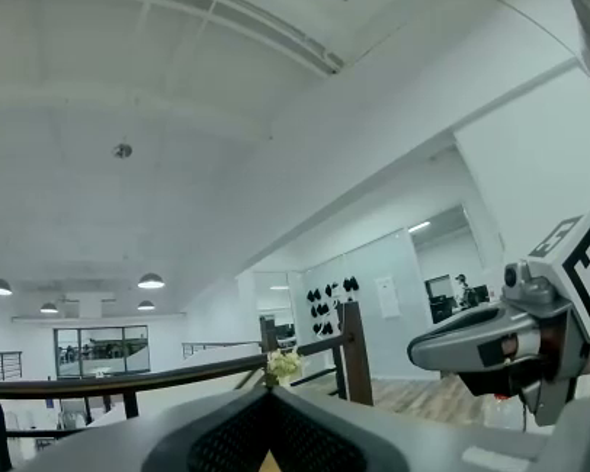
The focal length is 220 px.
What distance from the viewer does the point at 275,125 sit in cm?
291.2

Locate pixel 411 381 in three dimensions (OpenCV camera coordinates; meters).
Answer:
(1.914, 2.143, 2.759)

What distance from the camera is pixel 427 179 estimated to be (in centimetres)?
340.5

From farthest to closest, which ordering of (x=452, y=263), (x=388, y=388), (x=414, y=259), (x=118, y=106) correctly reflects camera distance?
(x=452, y=263) > (x=414, y=259) > (x=388, y=388) > (x=118, y=106)

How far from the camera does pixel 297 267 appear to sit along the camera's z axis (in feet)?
17.218

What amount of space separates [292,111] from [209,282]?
3.257 metres

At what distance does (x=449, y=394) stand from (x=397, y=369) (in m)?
1.174

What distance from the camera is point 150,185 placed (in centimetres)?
293.4

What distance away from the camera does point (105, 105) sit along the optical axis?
175.7cm

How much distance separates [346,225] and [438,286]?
2441 millimetres

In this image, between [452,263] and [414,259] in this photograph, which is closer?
[414,259]

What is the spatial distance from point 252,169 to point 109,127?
1.939m

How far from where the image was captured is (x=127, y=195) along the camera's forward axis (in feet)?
9.450

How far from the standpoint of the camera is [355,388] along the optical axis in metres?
1.546

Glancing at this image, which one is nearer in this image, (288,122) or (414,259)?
(288,122)

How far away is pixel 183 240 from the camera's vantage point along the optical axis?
433.0cm

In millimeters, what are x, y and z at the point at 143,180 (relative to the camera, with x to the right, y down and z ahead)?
(-2198, -919, 2819)

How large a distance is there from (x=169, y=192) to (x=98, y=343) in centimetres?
493.7

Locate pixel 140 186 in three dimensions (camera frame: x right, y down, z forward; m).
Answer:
(-2.303, -0.857, 2.879)

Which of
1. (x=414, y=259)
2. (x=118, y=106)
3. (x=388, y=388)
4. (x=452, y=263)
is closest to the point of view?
(x=118, y=106)

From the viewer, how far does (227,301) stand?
13.417 ft

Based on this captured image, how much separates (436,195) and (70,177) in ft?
17.963

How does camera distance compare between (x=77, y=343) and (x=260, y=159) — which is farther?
(x=77, y=343)
